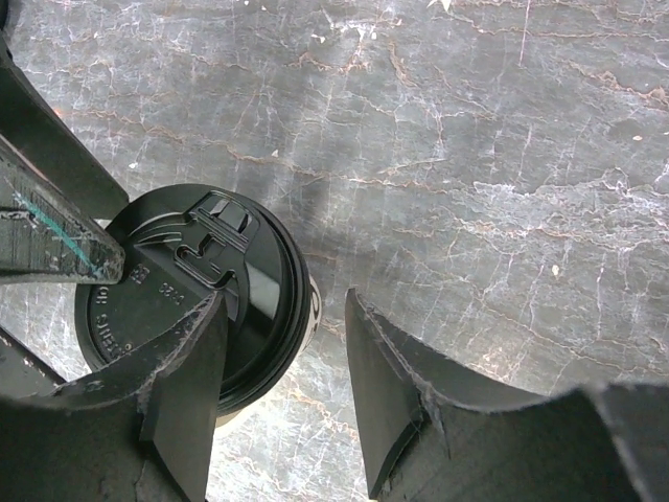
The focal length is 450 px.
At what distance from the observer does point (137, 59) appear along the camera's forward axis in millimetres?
307

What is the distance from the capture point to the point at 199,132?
0.29m

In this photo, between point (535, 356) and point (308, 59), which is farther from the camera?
point (308, 59)

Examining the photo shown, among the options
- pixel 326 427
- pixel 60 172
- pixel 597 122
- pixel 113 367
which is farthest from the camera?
pixel 326 427

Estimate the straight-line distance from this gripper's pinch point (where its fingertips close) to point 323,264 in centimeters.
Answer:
12.1

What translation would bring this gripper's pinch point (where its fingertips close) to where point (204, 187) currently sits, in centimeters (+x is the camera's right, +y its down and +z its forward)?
(-3.4, -4.2, 2.2)

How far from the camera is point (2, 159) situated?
0.411 ft

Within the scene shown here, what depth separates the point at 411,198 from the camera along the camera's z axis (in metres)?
0.26

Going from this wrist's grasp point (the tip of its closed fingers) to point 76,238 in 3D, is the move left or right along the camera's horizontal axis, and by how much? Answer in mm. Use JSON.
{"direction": "left", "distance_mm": 70}

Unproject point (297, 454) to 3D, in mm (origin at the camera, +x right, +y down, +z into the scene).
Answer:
(-23, 121, 267)

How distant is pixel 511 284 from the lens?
0.806 feet

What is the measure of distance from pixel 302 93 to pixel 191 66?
3.29 inches

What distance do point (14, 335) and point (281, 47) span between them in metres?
0.29

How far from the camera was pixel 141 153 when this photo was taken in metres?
0.30

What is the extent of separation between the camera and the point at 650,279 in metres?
0.23

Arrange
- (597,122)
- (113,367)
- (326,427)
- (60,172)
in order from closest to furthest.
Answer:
(113,367)
(60,172)
(597,122)
(326,427)

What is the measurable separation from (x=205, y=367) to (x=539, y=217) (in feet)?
0.66

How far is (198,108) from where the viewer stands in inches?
11.57

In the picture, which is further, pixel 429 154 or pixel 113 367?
pixel 429 154

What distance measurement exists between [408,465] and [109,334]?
5.29 inches

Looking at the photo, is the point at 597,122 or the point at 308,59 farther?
the point at 308,59

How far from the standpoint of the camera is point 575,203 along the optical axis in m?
0.24

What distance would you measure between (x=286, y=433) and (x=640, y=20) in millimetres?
289

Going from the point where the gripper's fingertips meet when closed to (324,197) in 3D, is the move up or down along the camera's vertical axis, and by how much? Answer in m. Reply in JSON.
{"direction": "up", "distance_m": 0.049}

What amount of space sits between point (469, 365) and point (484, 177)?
0.10 meters

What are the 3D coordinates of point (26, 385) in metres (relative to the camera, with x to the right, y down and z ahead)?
(-0.231, 0.101, 0.315)

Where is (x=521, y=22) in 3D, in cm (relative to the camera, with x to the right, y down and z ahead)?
(9.9, -12.2, 25.1)
